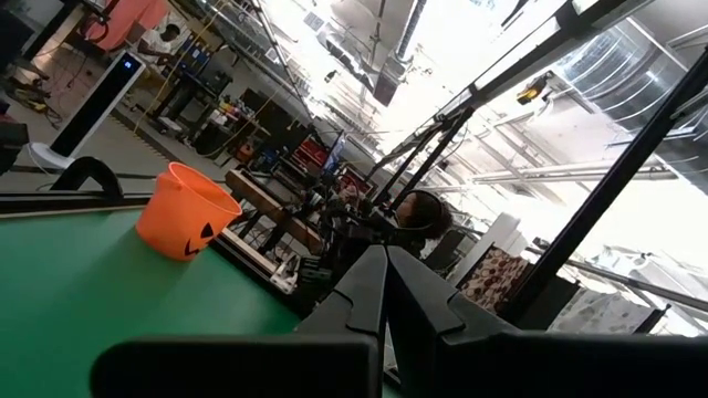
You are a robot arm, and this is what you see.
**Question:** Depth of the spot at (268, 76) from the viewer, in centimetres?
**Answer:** 517 centimetres.

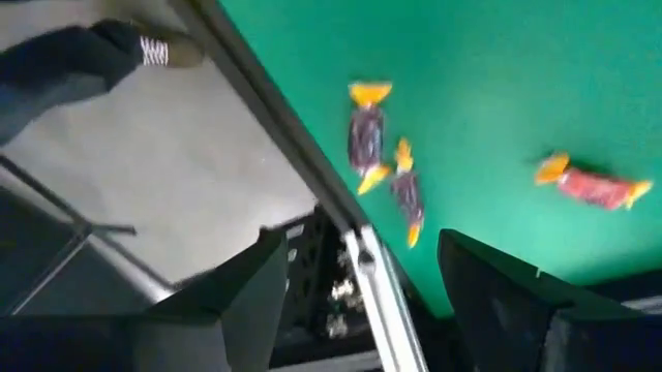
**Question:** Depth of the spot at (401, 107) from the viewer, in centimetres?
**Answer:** 16 centimetres.

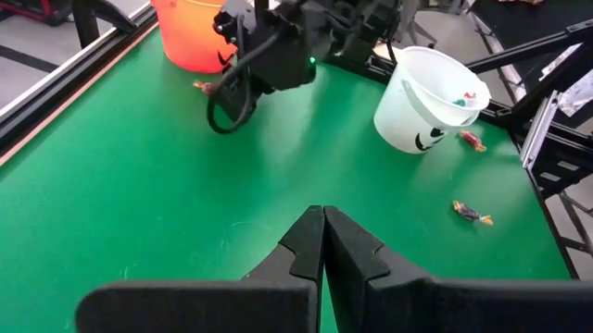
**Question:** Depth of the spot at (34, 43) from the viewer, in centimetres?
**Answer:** 154 centimetres.

